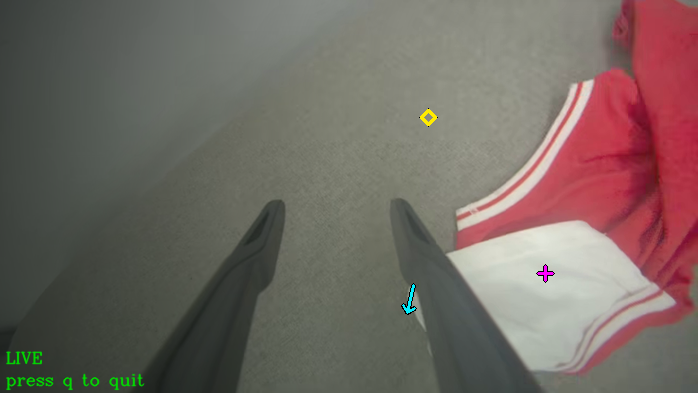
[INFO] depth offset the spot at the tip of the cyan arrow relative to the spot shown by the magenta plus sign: 3.1 cm.
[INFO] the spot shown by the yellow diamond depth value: 25.1 cm.
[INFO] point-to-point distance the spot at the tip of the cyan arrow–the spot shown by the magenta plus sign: 9.8 cm.
